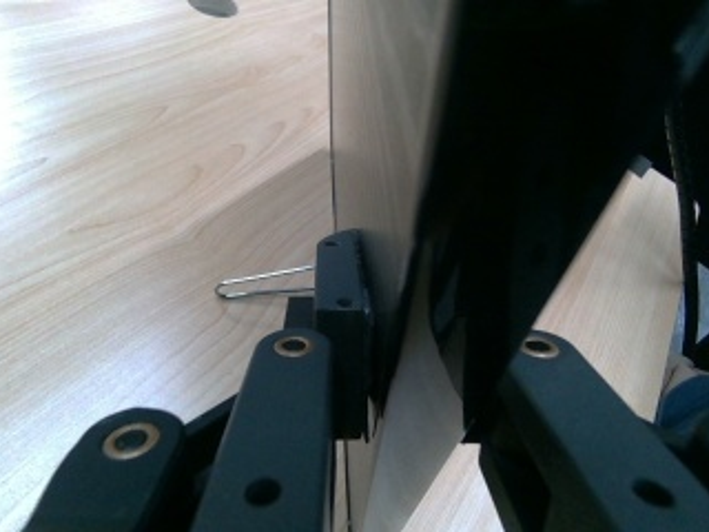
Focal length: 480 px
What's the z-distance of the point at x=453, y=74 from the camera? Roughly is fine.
~38mm

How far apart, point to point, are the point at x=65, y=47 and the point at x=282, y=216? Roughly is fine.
~224mm

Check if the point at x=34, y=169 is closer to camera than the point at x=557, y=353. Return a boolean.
false

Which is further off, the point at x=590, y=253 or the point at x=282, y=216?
the point at x=590, y=253

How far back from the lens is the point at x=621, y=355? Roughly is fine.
~365mm

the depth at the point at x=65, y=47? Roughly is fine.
~364mm

